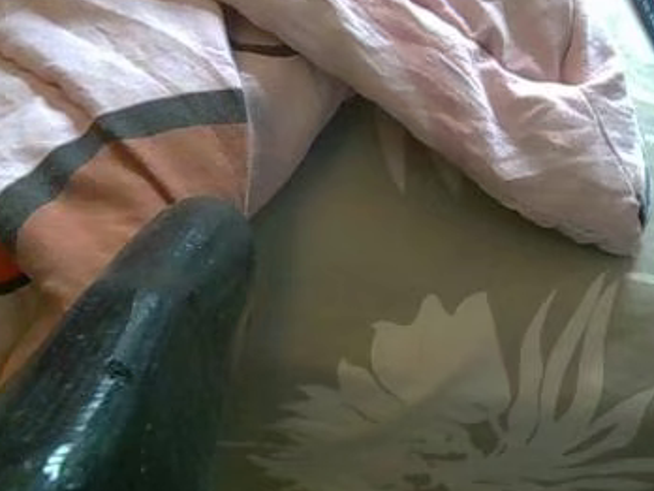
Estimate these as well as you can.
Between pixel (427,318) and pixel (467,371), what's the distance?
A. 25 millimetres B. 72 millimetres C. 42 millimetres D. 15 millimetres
A
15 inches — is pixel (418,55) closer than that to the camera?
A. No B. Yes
B
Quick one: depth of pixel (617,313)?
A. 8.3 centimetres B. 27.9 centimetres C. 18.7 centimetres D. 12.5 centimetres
B
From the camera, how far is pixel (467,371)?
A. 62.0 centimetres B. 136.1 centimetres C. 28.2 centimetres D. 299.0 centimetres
C
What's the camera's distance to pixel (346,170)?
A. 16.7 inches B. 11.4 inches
B
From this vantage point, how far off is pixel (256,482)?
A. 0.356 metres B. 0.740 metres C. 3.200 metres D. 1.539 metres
A
